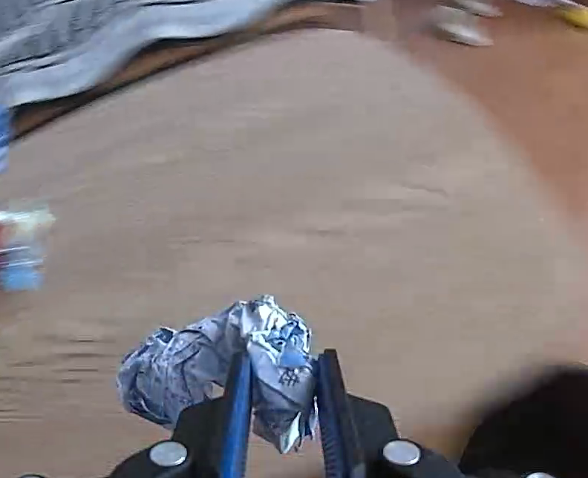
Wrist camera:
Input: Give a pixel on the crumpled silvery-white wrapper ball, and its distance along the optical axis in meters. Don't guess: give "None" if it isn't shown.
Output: (201, 358), 0.132 metres
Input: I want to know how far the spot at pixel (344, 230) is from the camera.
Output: 0.304 metres
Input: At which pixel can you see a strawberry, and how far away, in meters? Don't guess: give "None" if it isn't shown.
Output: None
